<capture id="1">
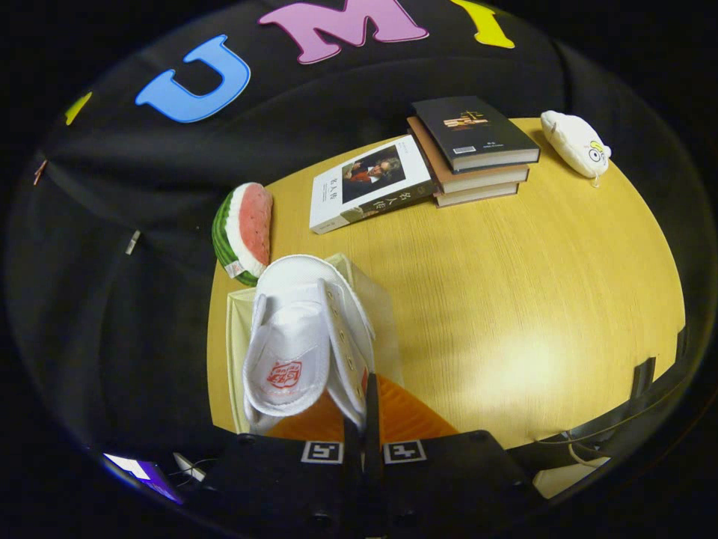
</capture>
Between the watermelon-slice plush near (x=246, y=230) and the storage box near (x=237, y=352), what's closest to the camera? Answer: storage box
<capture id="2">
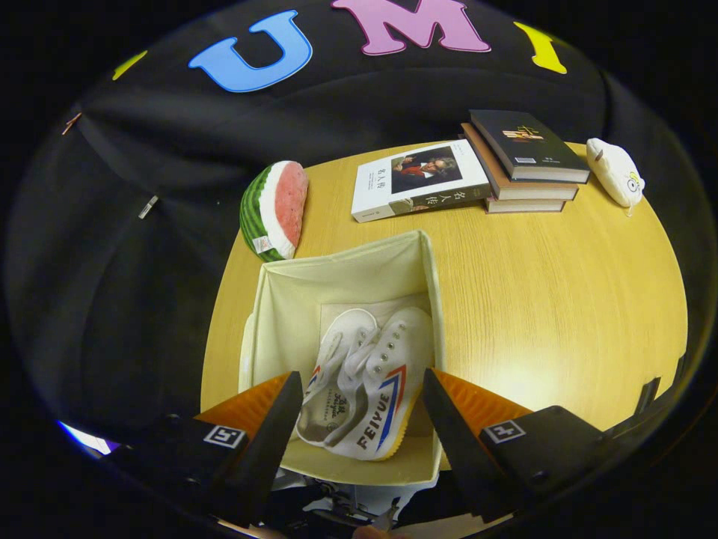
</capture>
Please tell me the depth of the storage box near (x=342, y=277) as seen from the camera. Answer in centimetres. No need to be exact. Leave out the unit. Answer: 32
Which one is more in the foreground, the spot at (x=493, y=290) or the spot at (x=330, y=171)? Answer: spot at (x=493, y=290)
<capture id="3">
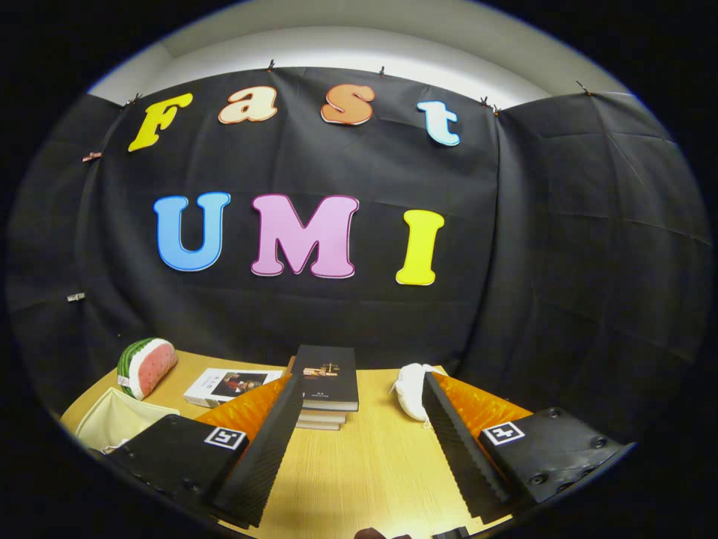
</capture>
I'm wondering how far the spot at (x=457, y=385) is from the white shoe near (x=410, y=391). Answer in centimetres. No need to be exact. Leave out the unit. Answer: 47
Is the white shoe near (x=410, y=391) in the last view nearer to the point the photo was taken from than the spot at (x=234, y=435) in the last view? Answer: no
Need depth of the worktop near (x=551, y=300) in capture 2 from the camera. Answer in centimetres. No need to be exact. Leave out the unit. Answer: 30
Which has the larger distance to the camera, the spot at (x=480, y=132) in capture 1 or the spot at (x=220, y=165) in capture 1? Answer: spot at (x=220, y=165) in capture 1
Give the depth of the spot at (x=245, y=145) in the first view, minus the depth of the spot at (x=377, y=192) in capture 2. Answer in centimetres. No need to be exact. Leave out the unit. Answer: 14
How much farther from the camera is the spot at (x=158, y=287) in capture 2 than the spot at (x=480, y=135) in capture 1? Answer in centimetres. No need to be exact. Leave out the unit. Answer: 33
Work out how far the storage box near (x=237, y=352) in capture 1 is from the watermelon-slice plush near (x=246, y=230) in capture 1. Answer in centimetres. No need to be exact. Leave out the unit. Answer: 33
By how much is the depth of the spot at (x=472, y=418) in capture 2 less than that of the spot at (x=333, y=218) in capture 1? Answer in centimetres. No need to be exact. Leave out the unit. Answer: 40
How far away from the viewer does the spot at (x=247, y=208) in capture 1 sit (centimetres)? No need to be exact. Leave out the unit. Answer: 53
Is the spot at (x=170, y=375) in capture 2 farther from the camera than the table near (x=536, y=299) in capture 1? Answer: yes
